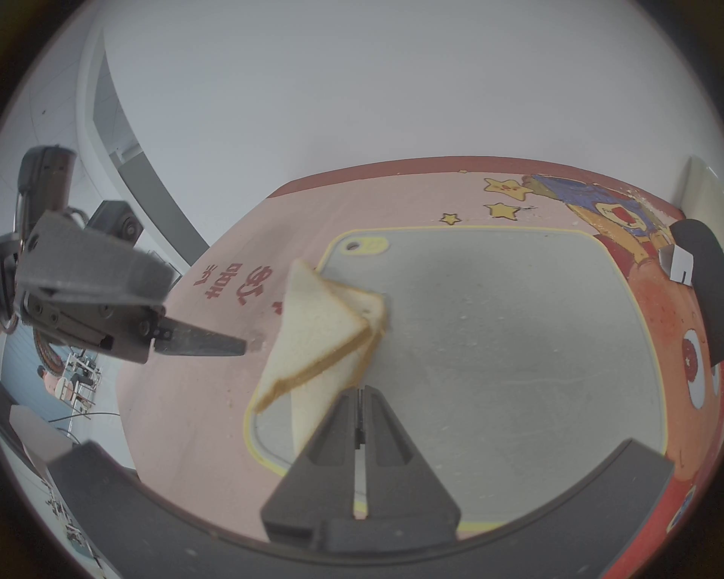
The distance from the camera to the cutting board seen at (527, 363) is 79 mm.
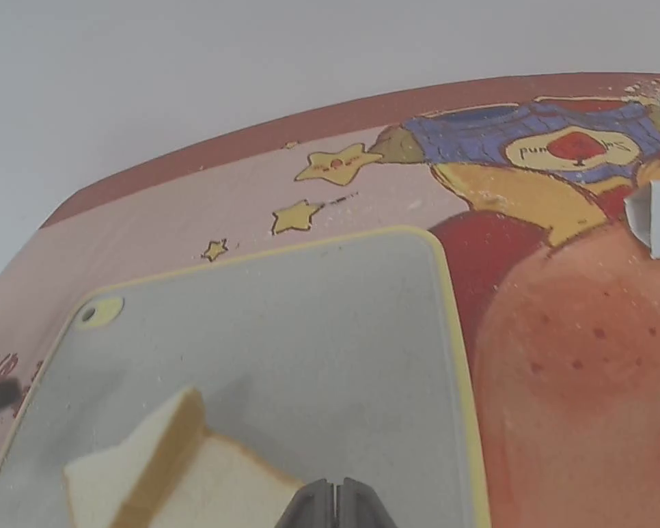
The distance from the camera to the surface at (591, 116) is 237 mm.
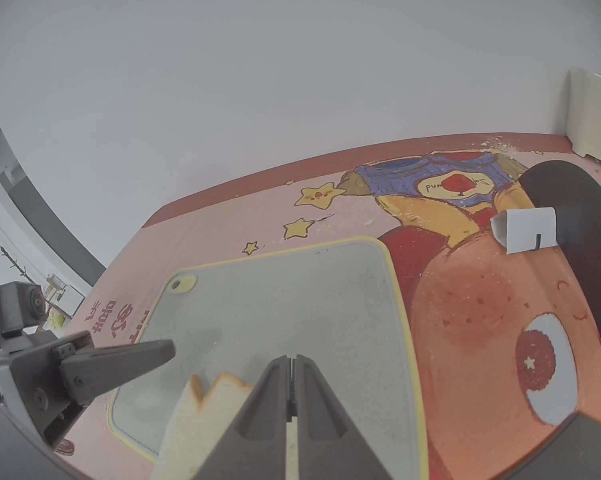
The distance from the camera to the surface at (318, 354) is 121 mm.
